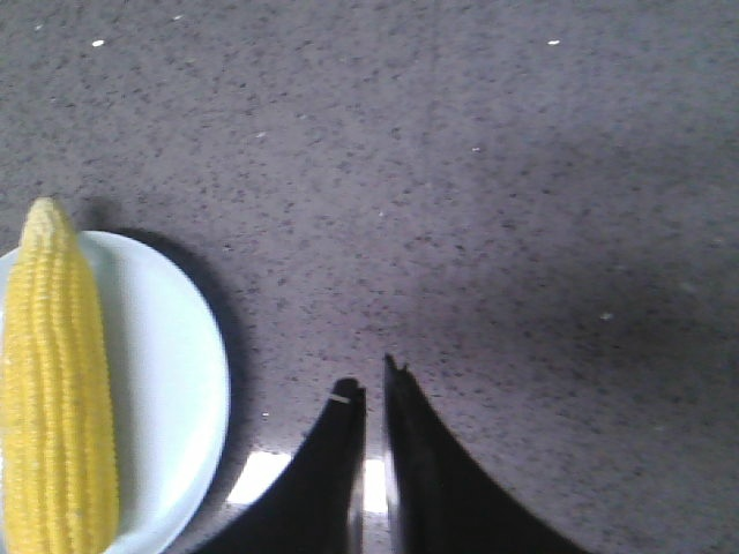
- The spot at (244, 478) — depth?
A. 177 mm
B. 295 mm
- B. 295 mm
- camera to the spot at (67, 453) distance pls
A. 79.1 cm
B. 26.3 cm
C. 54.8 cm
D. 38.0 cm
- B. 26.3 cm
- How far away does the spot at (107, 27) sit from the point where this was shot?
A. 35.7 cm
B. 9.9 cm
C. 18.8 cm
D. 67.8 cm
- A. 35.7 cm
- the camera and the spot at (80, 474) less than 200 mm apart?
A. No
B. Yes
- A. No
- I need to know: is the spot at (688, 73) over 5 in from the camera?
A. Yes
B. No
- A. Yes
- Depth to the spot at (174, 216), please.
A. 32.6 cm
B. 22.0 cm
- A. 32.6 cm
